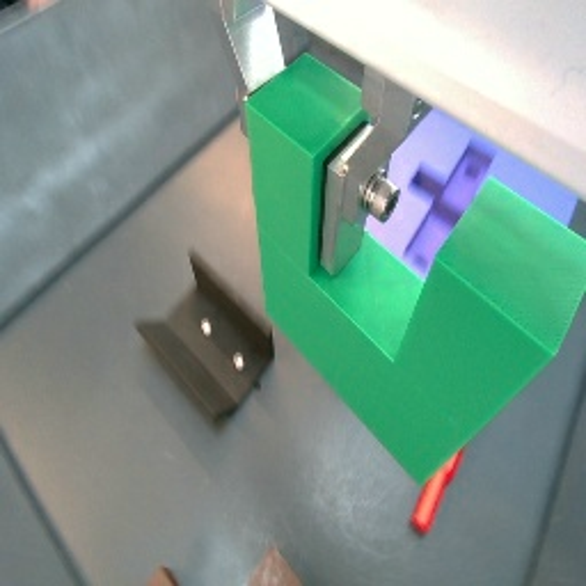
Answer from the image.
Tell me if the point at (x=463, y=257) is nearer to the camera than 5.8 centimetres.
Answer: no
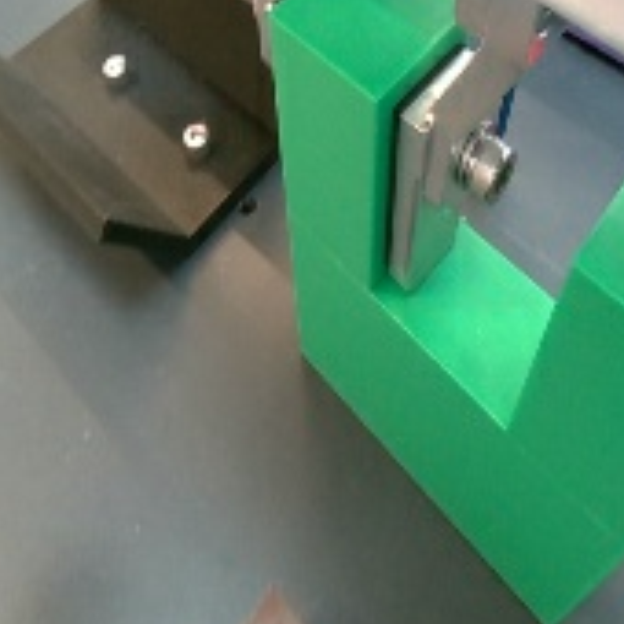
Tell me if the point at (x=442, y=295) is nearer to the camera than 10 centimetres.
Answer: no
